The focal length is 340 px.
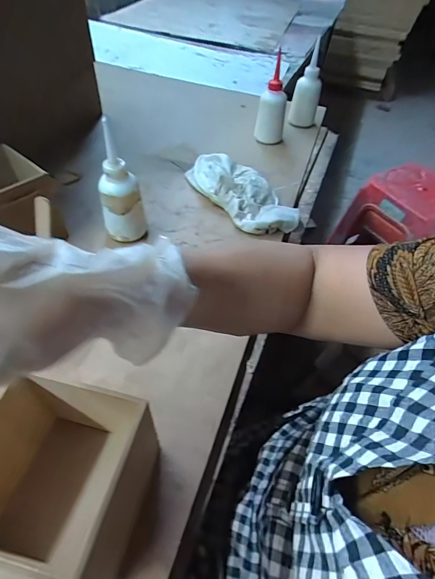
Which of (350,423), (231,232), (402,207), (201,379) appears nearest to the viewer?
(350,423)

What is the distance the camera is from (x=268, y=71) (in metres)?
1.370

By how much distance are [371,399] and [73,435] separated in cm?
27.2

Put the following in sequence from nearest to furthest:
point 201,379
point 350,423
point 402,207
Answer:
point 350,423 → point 201,379 → point 402,207

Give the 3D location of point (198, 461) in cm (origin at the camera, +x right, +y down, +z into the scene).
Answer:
(-1.9, 16.7, 33.0)

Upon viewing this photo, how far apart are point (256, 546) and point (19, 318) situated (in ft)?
1.030

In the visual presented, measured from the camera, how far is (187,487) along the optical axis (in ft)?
1.032

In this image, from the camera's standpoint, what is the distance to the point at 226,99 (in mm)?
897

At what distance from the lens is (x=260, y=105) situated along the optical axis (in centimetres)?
68.9

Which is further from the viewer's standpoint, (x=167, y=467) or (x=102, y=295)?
(x=167, y=467)

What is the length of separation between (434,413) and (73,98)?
0.825 m

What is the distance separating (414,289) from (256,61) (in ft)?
4.798

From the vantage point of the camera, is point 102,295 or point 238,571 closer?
point 102,295

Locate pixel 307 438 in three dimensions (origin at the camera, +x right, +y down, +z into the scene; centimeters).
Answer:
(8.1, 13.4, 30.6)

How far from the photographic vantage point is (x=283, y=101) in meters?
0.712

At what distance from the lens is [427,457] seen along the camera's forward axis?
0.157 m

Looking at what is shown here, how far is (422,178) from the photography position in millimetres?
1068

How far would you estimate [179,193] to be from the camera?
0.610 metres

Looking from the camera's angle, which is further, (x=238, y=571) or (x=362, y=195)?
(x=362, y=195)

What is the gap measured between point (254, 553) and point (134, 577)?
0.356ft

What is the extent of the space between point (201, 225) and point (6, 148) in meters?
0.303

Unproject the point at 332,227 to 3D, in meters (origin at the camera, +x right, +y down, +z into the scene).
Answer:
(0.618, -0.334, 1.819)

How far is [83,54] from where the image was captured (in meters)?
0.672
